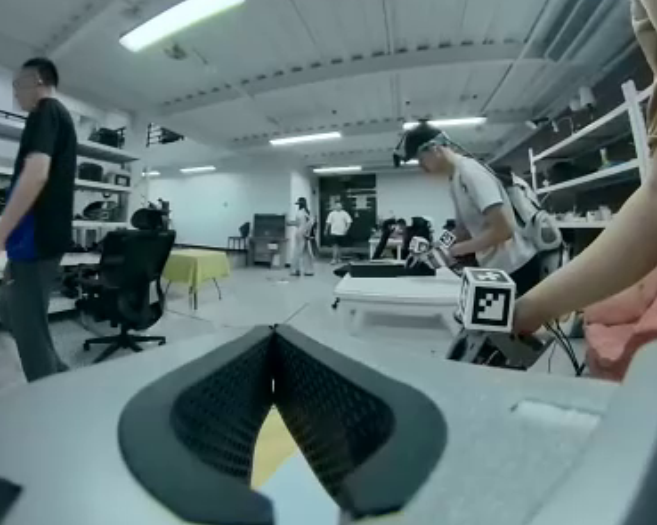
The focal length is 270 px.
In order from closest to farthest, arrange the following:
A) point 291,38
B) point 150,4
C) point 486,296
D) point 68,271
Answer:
1. point 486,296
2. point 150,4
3. point 291,38
4. point 68,271

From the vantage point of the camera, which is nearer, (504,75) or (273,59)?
(273,59)

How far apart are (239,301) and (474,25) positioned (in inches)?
169.68

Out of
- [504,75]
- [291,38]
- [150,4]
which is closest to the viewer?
[150,4]

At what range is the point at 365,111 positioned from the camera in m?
4.019

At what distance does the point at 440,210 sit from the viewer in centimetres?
556.9

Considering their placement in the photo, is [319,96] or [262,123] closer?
[319,96]

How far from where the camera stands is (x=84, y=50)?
60.39 inches

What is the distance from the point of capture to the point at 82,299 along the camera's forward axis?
148.0 centimetres

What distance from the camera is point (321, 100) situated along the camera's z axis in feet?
11.633

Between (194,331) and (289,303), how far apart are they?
4.944 ft

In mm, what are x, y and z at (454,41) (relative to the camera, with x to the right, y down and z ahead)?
(1498, -2225, 2194)

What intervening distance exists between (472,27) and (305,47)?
1.788 m

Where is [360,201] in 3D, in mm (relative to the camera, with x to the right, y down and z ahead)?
(700, -1254, 5642)

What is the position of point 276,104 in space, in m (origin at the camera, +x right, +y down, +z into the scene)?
(-0.737, -2.411, 3.559)

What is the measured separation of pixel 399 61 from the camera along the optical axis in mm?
2442

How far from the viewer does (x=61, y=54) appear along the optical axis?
50.20 inches

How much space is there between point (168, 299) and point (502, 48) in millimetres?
5150

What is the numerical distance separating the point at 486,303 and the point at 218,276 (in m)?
3.544

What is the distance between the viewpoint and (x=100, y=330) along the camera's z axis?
2011 millimetres

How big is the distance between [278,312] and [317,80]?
2888 mm

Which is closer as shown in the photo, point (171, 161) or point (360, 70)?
point (360, 70)

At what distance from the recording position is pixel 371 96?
3521mm
